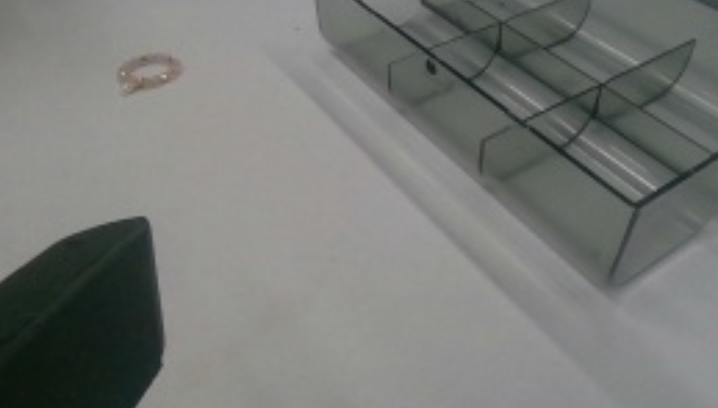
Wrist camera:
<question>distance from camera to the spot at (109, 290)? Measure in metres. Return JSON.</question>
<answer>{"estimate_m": 0.076}</answer>
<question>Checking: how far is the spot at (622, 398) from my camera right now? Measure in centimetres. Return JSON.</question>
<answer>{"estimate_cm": 16.9}</answer>
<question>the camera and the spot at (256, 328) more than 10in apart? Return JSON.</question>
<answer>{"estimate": false}</answer>
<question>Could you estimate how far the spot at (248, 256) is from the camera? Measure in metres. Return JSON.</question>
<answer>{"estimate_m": 0.211}</answer>
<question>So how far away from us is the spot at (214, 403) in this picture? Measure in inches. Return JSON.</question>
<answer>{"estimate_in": 6.8}</answer>
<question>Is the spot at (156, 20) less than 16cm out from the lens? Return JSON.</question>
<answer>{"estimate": false}</answer>
